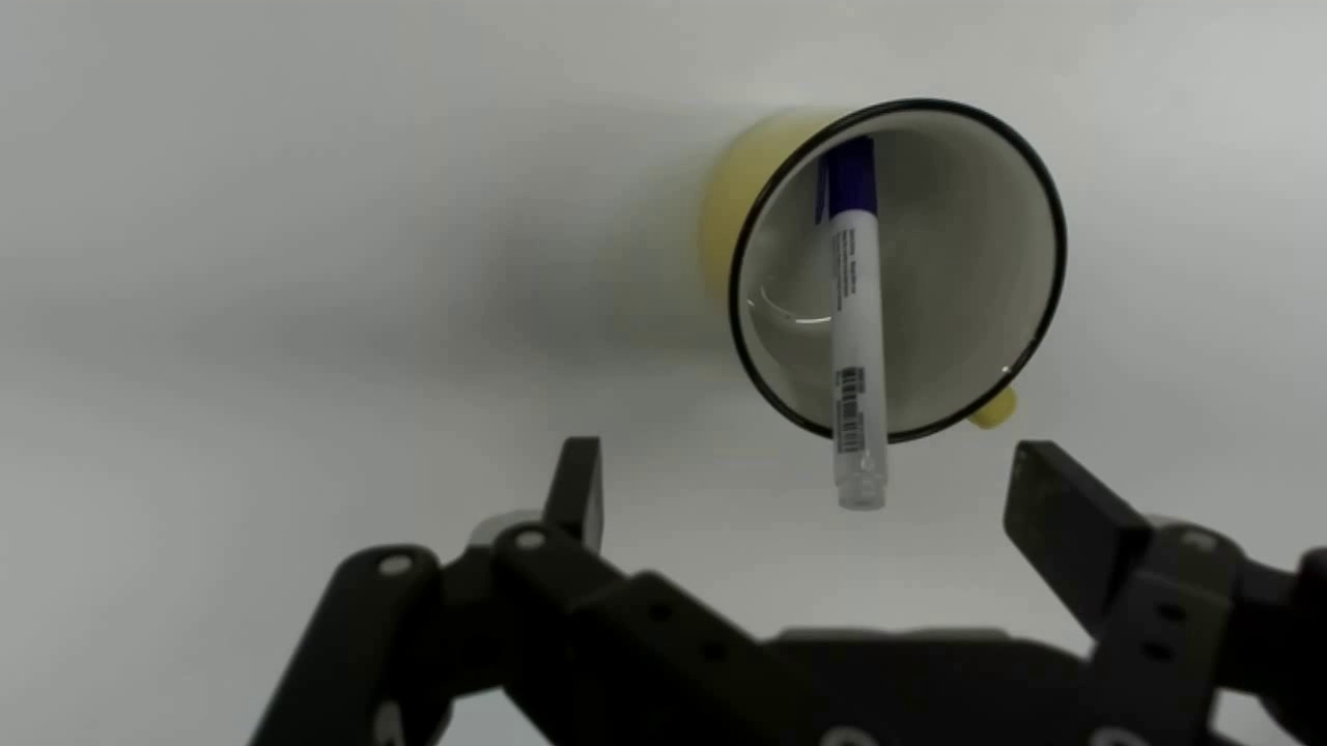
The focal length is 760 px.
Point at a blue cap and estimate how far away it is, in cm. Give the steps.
Location: (850, 162)
Opposite edges: (824, 177), (874, 174)
Apparent span = √((874 − 824)² + (177 − 174)²) = 50 px
Actual span ≈ 1.6 cm
Distance = focal length × actual span / apparent span = 760 × 1.6 / 50 = 24.3 cm
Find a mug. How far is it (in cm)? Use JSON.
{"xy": [975, 252], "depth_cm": 24.4}
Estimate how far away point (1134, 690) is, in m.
0.08
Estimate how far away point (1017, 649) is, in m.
0.10
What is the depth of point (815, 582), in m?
0.35
